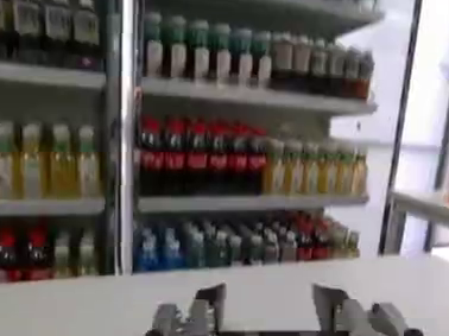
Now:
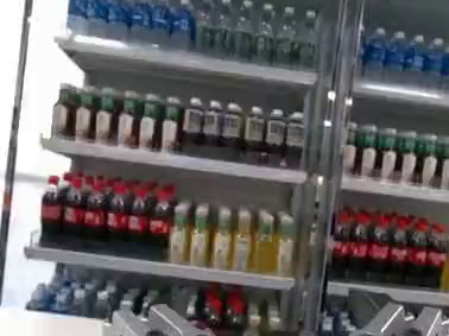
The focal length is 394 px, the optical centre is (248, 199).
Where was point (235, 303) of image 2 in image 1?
[36, 237]
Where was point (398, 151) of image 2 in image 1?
[211, 47]
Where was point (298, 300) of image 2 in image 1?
[108, 224]
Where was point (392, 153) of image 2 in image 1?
[205, 50]
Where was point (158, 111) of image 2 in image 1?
out of view
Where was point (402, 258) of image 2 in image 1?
[222, 165]
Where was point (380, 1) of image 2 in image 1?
out of view
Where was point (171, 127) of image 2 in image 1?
out of view
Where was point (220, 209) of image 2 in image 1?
out of view
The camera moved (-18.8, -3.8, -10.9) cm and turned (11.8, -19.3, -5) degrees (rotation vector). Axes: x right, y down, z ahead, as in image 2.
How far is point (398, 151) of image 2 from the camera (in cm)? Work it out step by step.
In image 1: (211, 47)
Lens distortion: small
Corrected for the turn = (211, 47) rotated by (-11.8, 19.3, 5) degrees = (354, 135)
Shift in x = 354 - 398 = -44 px
Pixels from centre = 354 - 248 = 106 px
Depth = (focal length × move right - pixels from centre × move ahead) / shift = (394 × (-18.8) - 106 × (-10.9)) / (-44) = (-7407.2 - (-1155.4)) / (-44) = -6251.8 / (-44) = 142.1 cm
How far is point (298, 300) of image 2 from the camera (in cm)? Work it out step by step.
In image 1: (108, 224)
Lens distortion: small
Corrected for the turn = (108, 224) rotated by (-11.8, 19.3, 5) degrees = (239, 298)
Shift in x = 239 - 298 = -59 px
Pixels from centre = 239 - 248 = -9 px
Depth = (focal length × move right - pixels from centre × move ahead) / shift = (394 × (-18.8) - (-9) × (-10.9)) / (-59) = (-7407.2 - 98.1) / (-59) = -7505.3 / (-59) = 127.2 cm
